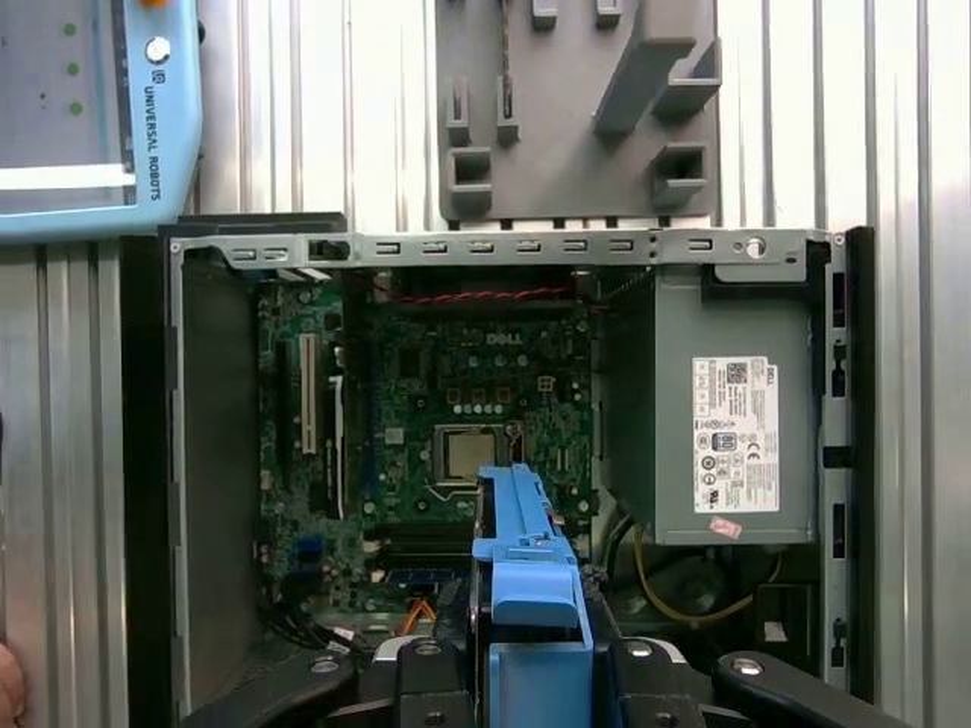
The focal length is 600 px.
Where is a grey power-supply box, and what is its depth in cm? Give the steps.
Position in the image: (729, 411)
Edge pixels: (726, 266), (726, 543)
Size in pixels = 543 − 266 = 277 px
True size ≈ 13.7 cm
Depth = focal length × true size / size in pixels = 600 × 13.7 / 277 = 29.7 cm
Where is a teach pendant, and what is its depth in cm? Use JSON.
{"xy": [91, 123], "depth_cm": 42.2}
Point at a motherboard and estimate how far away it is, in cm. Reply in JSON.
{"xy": [457, 395], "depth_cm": 43.4}
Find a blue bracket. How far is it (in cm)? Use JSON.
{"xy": [530, 569], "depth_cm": 13.8}
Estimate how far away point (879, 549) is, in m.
0.29
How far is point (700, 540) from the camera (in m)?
0.30
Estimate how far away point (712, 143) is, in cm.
44.6
